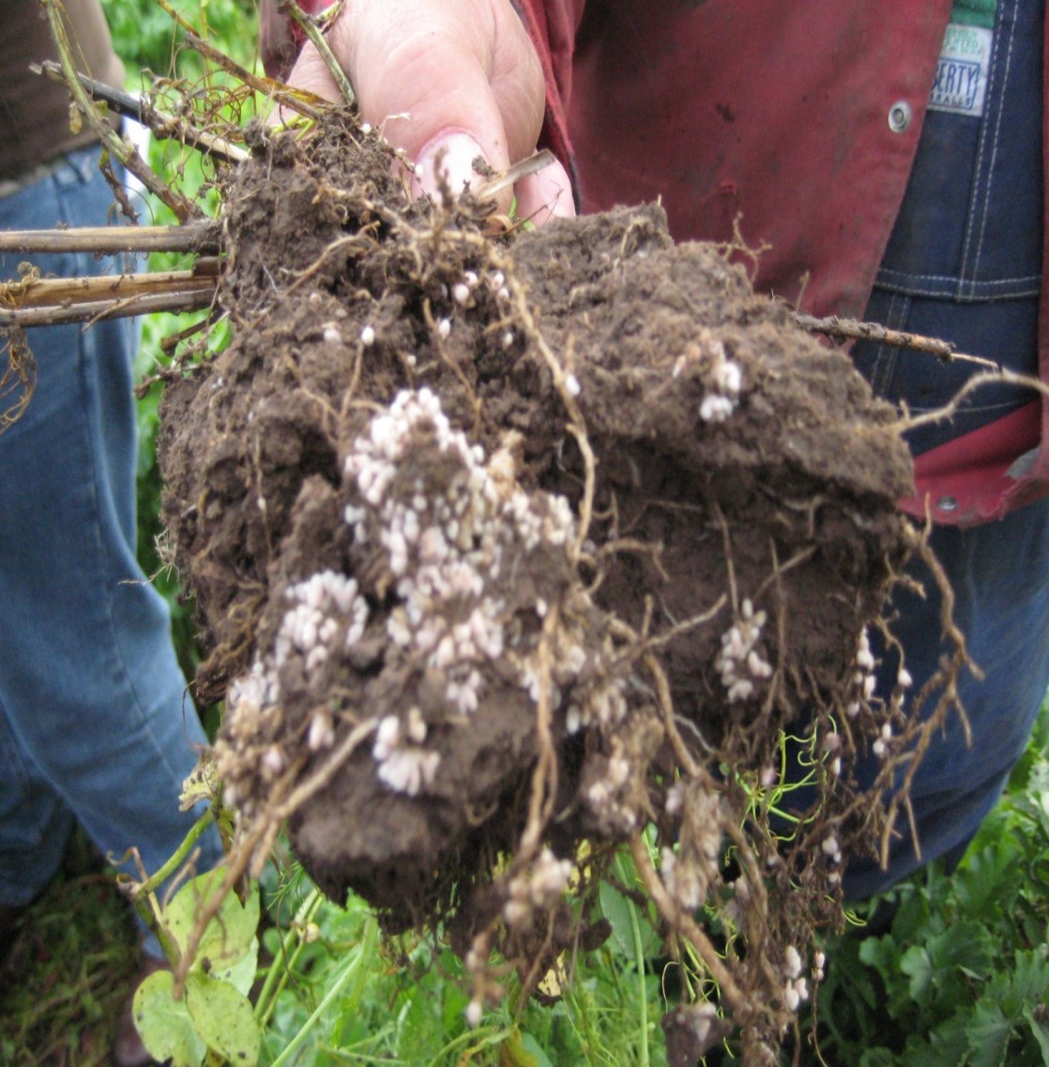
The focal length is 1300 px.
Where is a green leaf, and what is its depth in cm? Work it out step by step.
Location: (220, 928)
Endpoints: (181, 888), (243, 955)
Apparent size = √((243 − 181)² + (955 − 888)²) = 91 px
Real size ≈ 2.9 cm
Distance = focal length × real size ÷ apparent size = 1300 × 2.9 ÷ 91 = 41.4 cm
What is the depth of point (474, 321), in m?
0.380
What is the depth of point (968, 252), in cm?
50.5
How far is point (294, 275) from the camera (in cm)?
38.8
